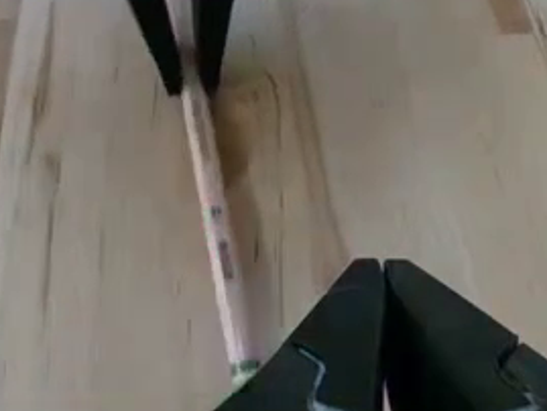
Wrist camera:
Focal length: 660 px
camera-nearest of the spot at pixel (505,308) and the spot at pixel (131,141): The spot at pixel (505,308)
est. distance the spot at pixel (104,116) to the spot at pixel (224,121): 1.5 inches
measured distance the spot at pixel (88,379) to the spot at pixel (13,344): 0.9 inches
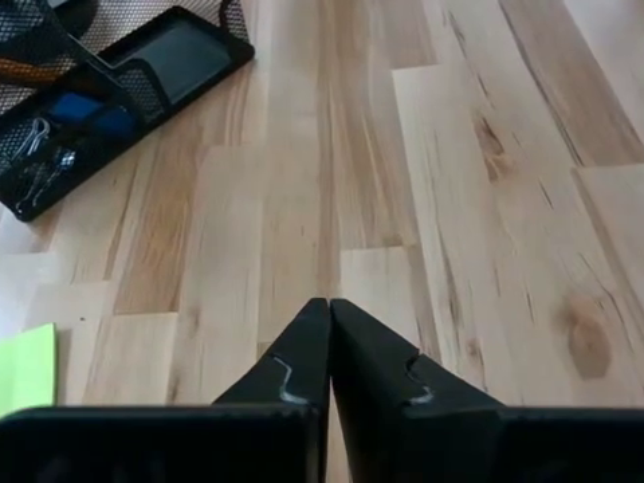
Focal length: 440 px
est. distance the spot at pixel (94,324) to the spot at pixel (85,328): 0.2 inches
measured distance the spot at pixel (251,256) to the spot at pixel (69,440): 8.4 inches
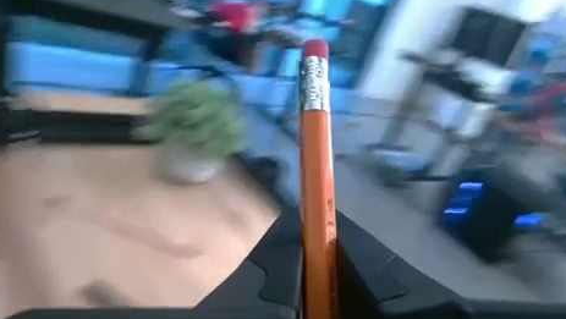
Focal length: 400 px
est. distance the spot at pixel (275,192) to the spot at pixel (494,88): 109.2 inches
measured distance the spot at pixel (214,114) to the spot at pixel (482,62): 109.8 inches
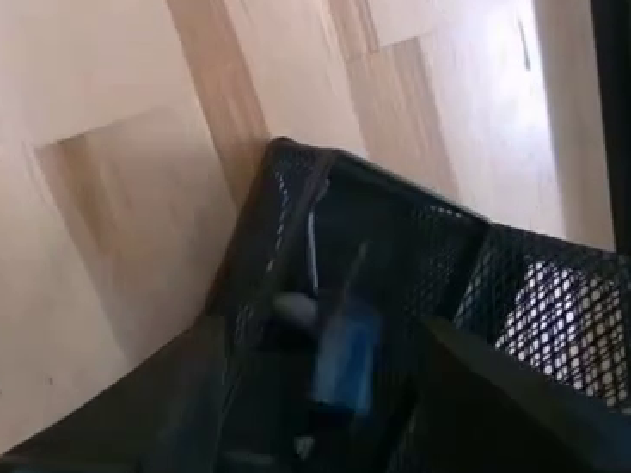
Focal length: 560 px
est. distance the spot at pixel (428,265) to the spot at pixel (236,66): 3.0 inches
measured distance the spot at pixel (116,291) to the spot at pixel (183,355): 2.7 inches
